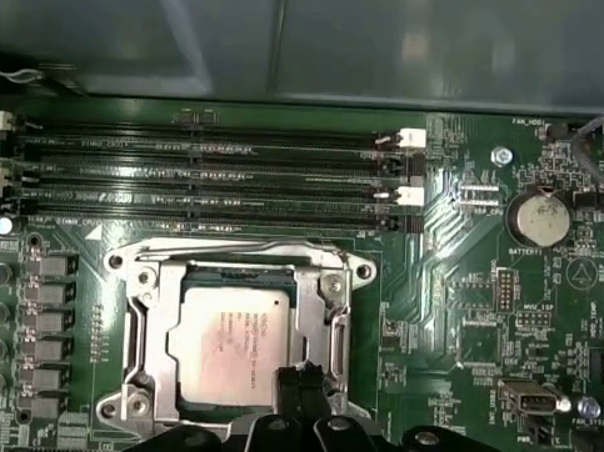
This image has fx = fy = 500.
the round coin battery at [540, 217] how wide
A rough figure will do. approx. 2 cm
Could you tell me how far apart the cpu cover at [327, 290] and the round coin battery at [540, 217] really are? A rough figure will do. approx. 8 cm
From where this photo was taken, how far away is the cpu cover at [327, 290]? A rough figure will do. approx. 18 cm
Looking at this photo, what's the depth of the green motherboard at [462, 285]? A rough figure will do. approx. 19 cm
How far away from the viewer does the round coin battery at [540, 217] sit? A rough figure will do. approx. 18 cm
